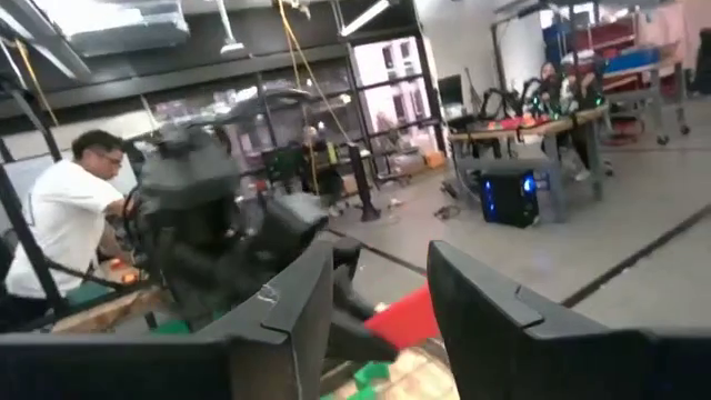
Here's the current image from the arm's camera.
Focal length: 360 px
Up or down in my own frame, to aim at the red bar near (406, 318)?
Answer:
Down.
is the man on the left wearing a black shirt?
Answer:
no, it's white
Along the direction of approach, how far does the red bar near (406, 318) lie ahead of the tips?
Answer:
0.116 m.
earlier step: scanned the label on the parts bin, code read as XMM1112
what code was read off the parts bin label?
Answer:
XMM1112
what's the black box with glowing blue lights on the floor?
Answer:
it looks like a desktop computer tower.
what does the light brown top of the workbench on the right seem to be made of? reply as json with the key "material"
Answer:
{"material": "wood"}
